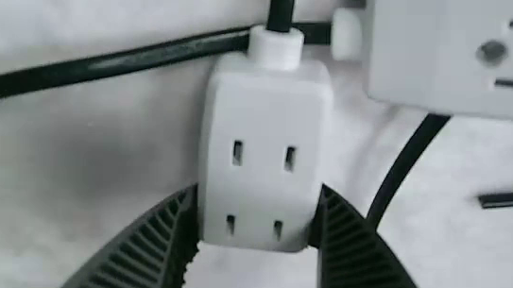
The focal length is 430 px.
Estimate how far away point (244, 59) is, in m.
0.11
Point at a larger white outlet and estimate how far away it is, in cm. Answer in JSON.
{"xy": [456, 46], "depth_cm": 9.0}
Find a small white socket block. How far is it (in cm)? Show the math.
Pixel: (263, 144)
Edge pixels: (199, 143), (319, 159)
Size in pixels = √((319 - 199)² + (159 - 143)²) = 121 px
True size ≈ 3.1 cm
Distance from the camera = focal length · true size / size in pixels = 430 · 3.1 / 121 = 11.0 cm
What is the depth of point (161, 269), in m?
0.09
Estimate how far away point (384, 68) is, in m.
0.10
